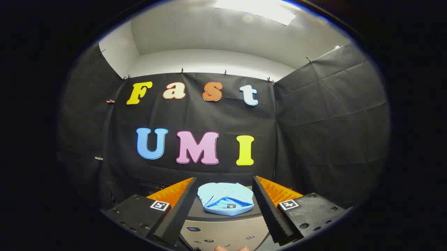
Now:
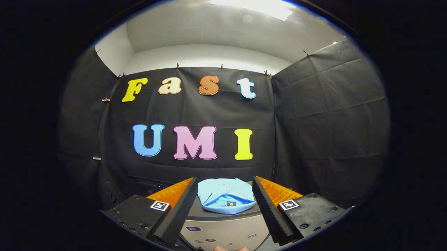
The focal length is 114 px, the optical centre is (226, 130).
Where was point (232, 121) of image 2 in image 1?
[234, 127]
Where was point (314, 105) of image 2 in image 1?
[315, 112]
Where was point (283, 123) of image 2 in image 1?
[285, 130]
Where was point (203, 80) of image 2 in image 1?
[207, 86]
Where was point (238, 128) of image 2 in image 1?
[240, 134]
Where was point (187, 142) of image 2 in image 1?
[190, 147]
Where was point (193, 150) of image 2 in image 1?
[196, 155]
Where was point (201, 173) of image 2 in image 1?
[203, 177]
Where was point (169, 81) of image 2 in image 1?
[174, 86]
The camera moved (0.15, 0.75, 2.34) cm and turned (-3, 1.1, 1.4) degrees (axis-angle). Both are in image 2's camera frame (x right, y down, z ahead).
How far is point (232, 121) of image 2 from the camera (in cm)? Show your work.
Match in image 1: (234, 127)
Lens distortion: small
Without the rotation = (234, 127) rotated by (3, -1.1, -1.4) degrees = (232, 121)
Shift in x = 232 − 232 = 0 px, too small to triangulate
Depth by eye ≈ 101.6 cm
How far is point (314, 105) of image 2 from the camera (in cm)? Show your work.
Match in image 1: (315, 112)
Lens distortion: too large to triangulate
Depth by eye ≈ 66.2 cm
